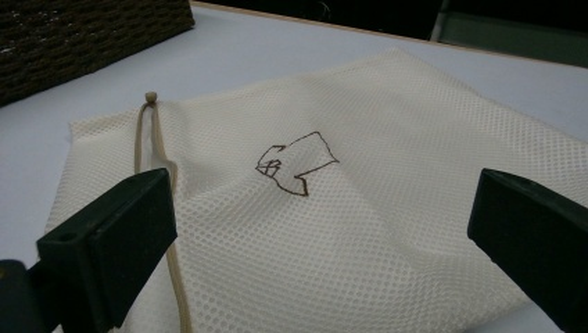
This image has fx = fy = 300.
**how far is it the spot at pixel x=534, y=115 to the spot at pixel x=433, y=255
(1) 7.4 centimetres
(2) 21.1 centimetres
(3) 14.9 centimetres
(4) 10.5 centimetres**
(2) 21.1 centimetres

**Tell which is farther away: the spot at pixel x=581, y=164 or the spot at pixel x=433, y=255.
(1) the spot at pixel x=581, y=164
(2) the spot at pixel x=433, y=255**
(1) the spot at pixel x=581, y=164

**Depth to the spot at pixel x=196, y=275, please.
(1) 15.9 centimetres
(2) 9.6 centimetres**
(1) 15.9 centimetres

